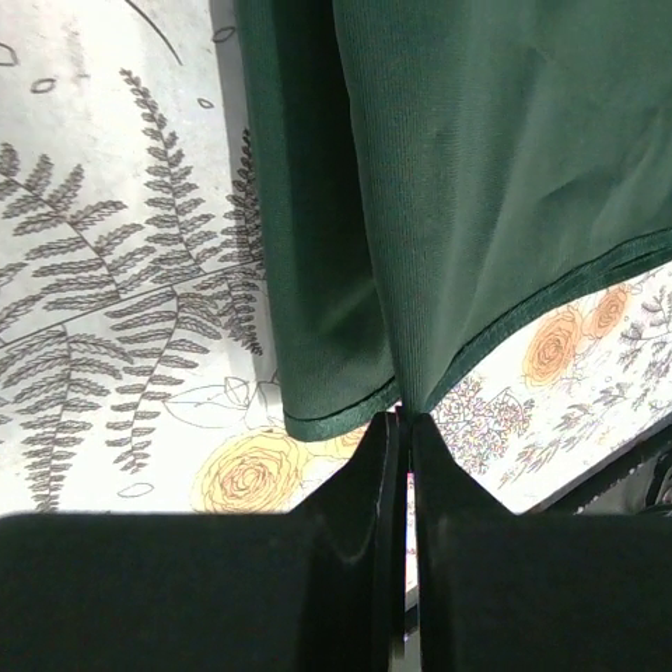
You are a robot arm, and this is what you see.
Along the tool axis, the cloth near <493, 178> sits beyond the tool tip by 2.8 in.
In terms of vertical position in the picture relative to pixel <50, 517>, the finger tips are further up.
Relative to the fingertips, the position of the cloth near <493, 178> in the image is higher.
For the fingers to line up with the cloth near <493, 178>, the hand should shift 1.0 in to the right.
